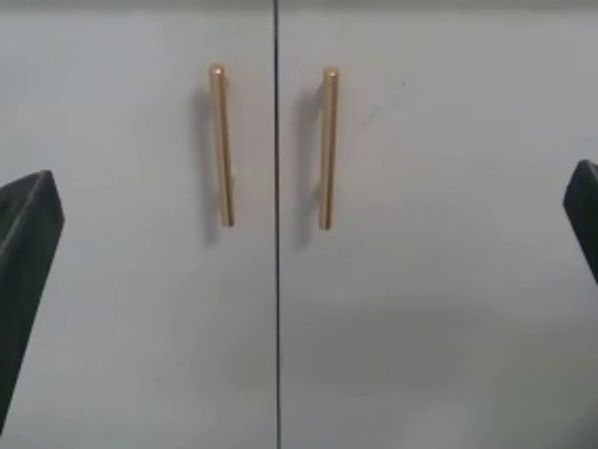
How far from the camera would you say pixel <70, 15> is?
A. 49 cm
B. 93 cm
A
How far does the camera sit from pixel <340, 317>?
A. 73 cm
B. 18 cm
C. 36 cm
A
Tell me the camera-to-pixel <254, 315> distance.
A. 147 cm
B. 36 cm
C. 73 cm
C
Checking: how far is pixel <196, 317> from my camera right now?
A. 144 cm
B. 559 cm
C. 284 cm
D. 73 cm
D
